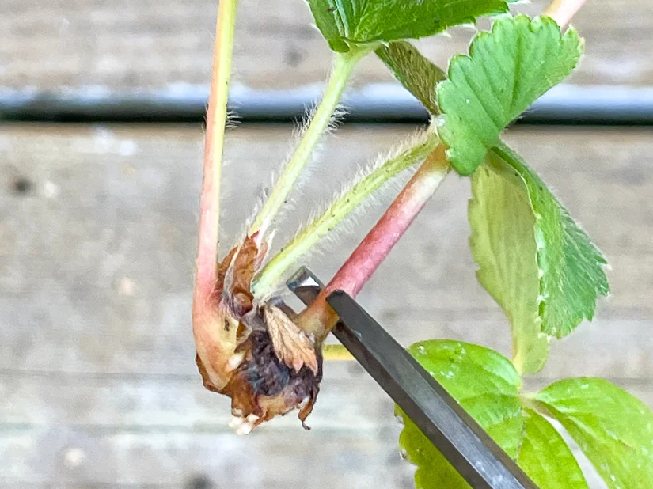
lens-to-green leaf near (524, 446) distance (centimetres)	15
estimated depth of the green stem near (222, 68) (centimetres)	14
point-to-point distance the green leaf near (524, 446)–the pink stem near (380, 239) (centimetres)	3
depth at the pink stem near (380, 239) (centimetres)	14
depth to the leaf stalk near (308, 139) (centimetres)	14
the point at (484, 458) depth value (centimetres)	13
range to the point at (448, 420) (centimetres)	13
